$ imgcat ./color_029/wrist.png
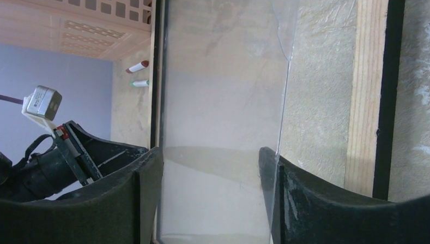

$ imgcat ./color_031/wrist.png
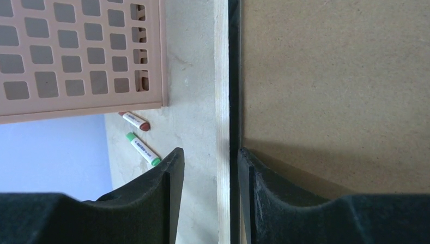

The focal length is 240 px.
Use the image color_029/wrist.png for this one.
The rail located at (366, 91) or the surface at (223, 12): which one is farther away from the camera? The surface at (223, 12) is the farther one.
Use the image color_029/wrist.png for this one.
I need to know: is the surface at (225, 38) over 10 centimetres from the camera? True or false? true
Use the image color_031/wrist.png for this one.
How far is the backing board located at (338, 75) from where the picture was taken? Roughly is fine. I'd say 10 centimetres.
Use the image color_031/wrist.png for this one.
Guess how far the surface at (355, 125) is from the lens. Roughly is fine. Maybe 10 centimetres.
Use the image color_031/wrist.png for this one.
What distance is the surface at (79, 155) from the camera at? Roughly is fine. It's roughly 60 centimetres from the lens.
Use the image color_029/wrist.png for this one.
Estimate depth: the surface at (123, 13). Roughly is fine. Depth: 36 centimetres.
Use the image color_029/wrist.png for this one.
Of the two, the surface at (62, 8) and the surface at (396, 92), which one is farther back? The surface at (62, 8) is more distant.
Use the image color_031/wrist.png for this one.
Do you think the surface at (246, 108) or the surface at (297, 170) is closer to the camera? The surface at (297, 170) is the nearer one.
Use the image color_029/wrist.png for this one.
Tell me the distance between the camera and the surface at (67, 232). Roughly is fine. Looks like 5 centimetres.
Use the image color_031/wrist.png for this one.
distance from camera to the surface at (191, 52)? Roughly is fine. It's about 21 centimetres away.
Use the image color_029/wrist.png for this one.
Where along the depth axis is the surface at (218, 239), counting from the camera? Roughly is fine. Close to 26 centimetres.
